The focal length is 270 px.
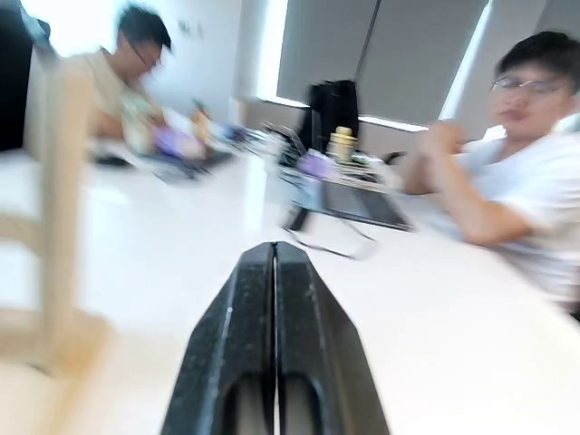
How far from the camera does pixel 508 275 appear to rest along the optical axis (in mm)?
567

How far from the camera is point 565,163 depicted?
63.1 centimetres

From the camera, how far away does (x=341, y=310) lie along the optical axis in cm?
6.5

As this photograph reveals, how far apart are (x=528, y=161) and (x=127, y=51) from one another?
1315 millimetres

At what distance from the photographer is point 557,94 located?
0.669 meters

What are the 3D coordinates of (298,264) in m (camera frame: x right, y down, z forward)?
(0.004, 0.009, 0.076)

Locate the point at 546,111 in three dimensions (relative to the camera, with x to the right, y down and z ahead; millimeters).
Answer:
(669, -309, 692)

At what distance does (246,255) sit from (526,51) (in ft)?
3.293

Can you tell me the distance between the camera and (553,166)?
0.651m

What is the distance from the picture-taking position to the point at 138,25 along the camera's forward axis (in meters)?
0.956

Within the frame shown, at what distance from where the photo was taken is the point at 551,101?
2.228 feet

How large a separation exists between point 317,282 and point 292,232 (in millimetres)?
515

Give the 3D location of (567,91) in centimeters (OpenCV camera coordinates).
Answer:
(70.0, -35.1, 66.2)

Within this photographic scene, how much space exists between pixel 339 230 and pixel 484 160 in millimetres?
569

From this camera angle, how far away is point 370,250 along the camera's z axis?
566 millimetres

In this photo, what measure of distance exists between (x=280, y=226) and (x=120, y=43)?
0.953 metres

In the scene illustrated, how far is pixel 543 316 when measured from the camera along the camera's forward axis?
1.471ft

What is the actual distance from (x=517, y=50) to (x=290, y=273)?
3.356ft
